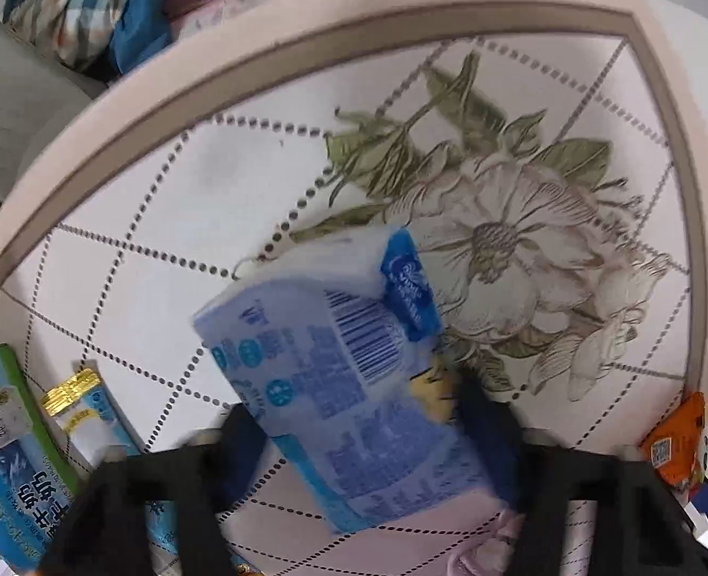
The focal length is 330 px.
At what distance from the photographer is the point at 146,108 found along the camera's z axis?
9.1 cm

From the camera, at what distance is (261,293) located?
0.215ft

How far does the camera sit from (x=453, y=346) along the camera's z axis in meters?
0.10

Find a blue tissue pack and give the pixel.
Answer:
(335,382)

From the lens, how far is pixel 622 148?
0.275 feet

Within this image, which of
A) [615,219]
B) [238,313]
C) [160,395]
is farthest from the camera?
[160,395]

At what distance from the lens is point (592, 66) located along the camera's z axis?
79mm

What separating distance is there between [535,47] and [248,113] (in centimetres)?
10.3

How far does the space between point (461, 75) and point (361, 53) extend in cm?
3.3

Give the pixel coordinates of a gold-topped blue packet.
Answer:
[83, 419]

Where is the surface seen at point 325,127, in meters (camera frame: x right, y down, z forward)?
(-0.009, -0.048, 0.091)

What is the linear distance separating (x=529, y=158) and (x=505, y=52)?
40mm

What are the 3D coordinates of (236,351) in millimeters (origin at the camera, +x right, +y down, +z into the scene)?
(-26, 14, 68)

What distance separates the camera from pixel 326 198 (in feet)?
0.31

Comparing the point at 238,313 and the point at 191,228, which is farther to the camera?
the point at 191,228

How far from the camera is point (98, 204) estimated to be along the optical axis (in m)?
0.10

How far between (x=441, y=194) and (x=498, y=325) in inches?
1.77

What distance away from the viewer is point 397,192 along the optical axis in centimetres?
9.3
